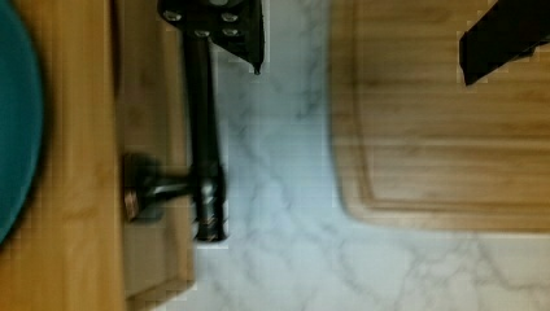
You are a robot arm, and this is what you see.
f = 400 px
(1) How far off is the spot at <449, 195> from whoever took this picture?
Solution: Roughly 13.0in.
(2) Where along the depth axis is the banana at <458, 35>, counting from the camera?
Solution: This image doesn't seem to have a banana in it.
(3) Locate the handle and estimate the distance from the camera (inches).
Solution: <201, 130>, 11.4in
(4) I need to know: is the spot at <513, 258> nearer the camera than the spot at <107, 268> is? Reply YES or NO.
Solution: NO.
